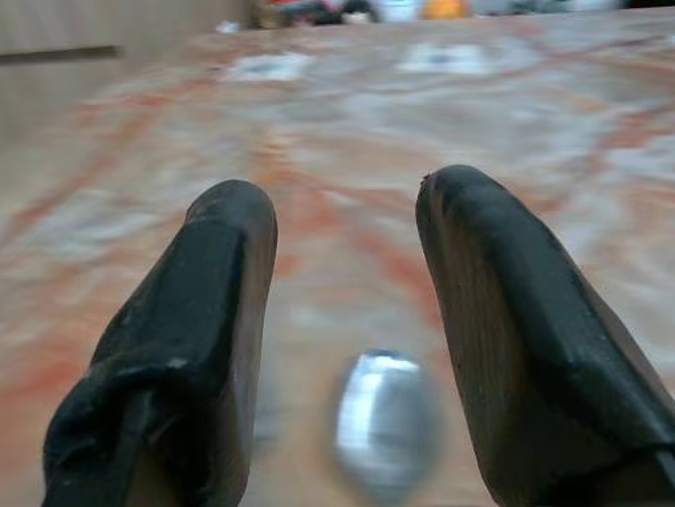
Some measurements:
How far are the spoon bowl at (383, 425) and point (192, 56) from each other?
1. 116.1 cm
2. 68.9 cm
2

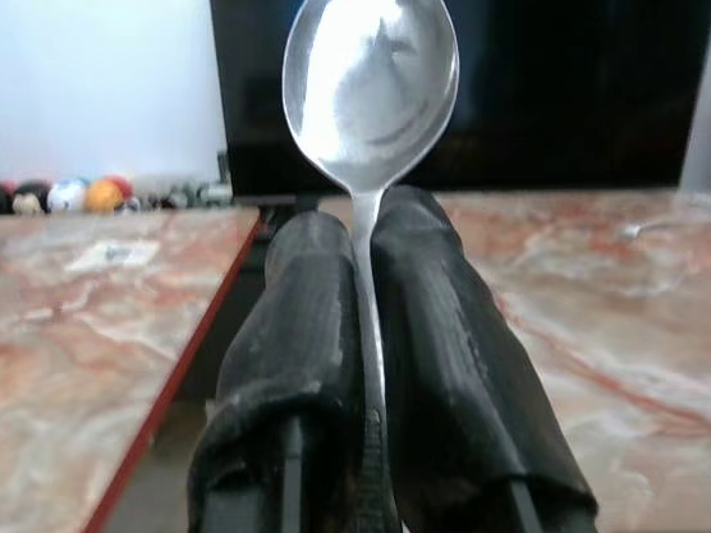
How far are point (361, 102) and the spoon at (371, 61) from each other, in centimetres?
0.9 cm

